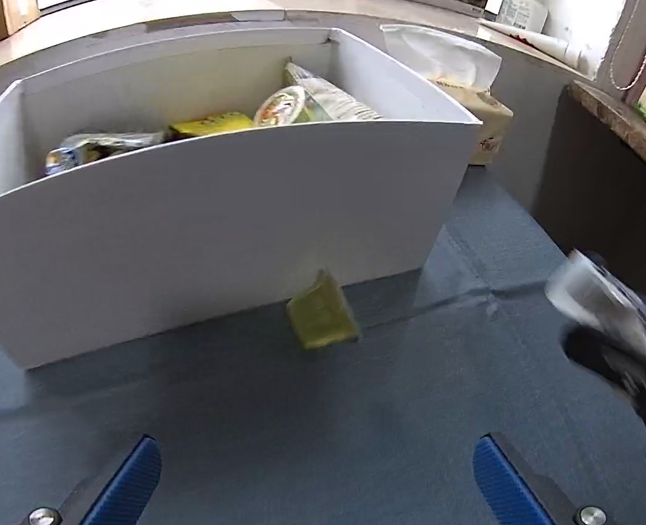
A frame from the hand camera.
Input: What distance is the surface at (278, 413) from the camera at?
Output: 0.187 m
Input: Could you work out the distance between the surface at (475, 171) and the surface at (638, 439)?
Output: 0.311 m
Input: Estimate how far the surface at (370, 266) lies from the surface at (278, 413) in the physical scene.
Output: 0.110 m
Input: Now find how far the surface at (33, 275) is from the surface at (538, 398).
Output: 0.297 m
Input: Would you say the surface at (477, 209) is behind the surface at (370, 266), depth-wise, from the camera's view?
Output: yes
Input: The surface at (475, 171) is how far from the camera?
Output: 0.390 m
